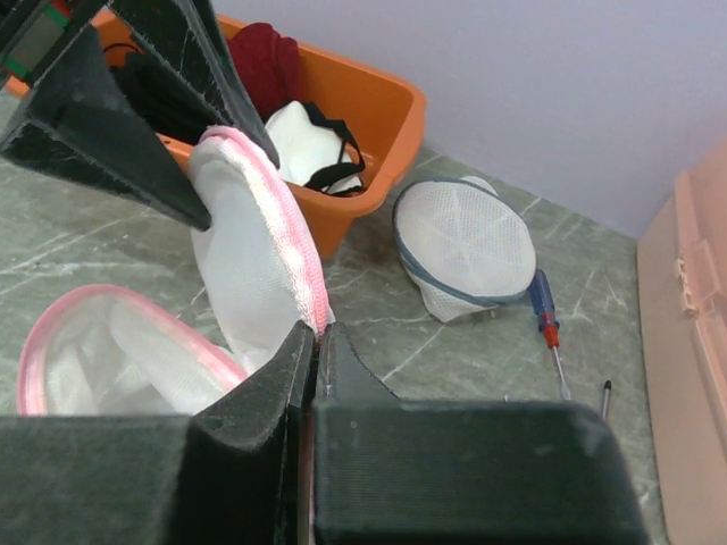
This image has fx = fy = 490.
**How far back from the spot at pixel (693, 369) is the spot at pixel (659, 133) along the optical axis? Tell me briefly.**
It's 18 centimetres farther away.

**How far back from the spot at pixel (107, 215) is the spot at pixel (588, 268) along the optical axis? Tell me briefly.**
It's 13 centimetres farther away.

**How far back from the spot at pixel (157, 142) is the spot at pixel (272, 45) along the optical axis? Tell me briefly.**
It's 35 centimetres farther away.

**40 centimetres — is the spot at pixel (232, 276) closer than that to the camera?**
yep

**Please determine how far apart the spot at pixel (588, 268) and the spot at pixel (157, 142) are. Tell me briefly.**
Estimated: 54 centimetres.

